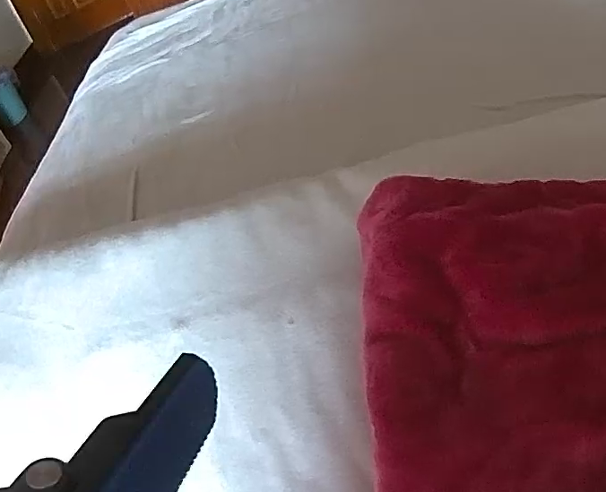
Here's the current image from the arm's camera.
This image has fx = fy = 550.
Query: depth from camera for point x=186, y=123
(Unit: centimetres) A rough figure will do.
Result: 96 centimetres
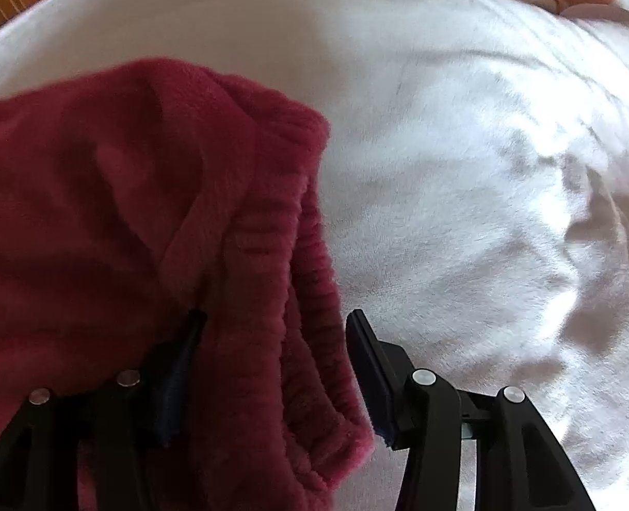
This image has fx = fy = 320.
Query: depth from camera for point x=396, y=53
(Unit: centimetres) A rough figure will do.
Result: 20 centimetres
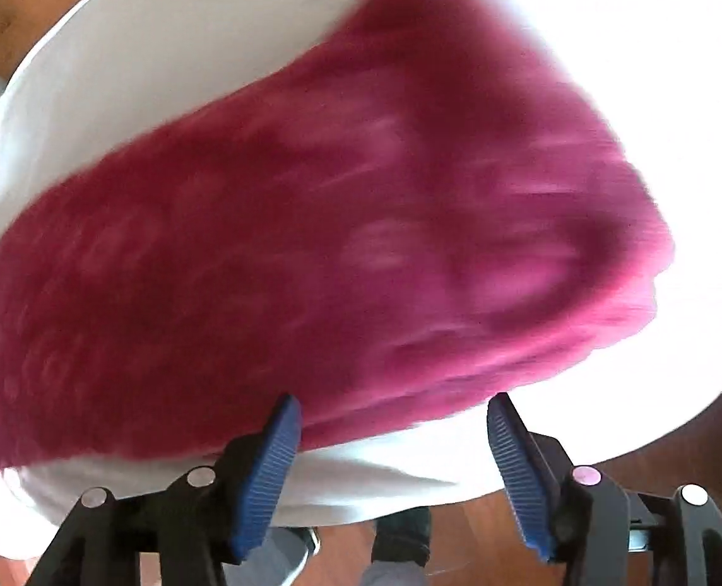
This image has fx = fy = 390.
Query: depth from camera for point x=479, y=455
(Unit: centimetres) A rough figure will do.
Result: 19 centimetres
